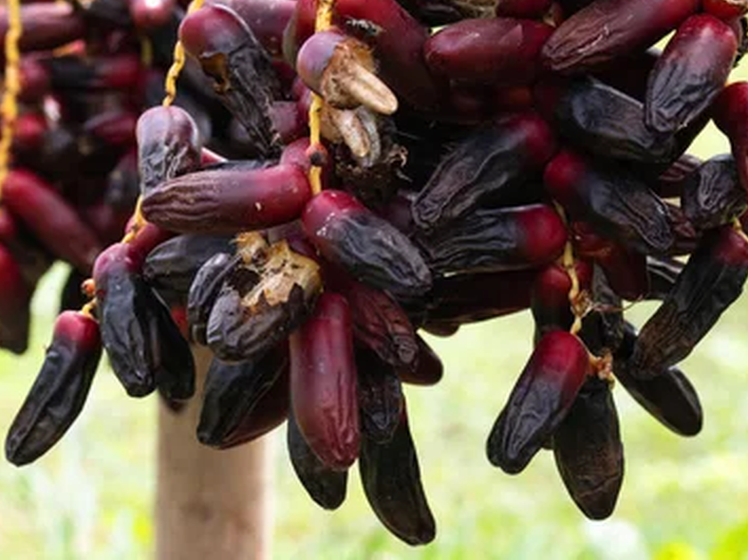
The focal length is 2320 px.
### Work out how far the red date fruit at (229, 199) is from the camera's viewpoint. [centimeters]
The camera is 60.8 centimeters from the red date fruit at (229, 199).

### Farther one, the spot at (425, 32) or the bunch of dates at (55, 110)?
The bunch of dates at (55, 110) sits farther back.

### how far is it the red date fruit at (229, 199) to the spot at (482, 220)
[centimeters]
Roughly 6.8 centimeters.

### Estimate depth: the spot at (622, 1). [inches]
About 24.3 inches.

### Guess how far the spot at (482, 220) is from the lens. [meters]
0.617 meters.

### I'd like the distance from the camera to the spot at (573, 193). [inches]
24.4 inches from the camera.

